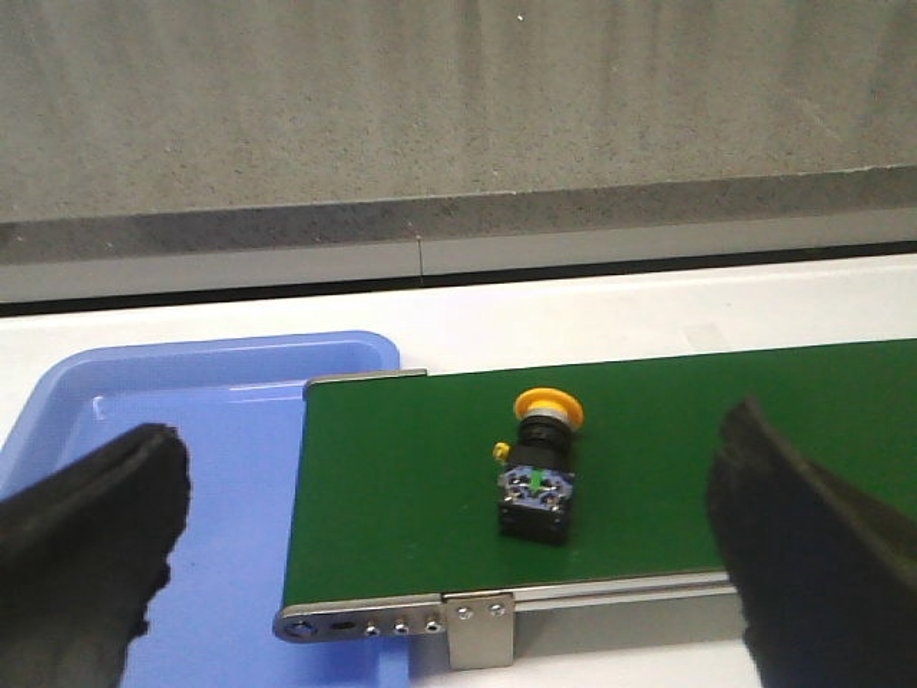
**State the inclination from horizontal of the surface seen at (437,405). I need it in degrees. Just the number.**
2

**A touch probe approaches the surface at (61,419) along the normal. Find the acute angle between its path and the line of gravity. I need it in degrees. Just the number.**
71

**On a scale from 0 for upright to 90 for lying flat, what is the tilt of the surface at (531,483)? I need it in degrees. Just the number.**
80

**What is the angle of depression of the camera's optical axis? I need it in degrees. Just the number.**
43

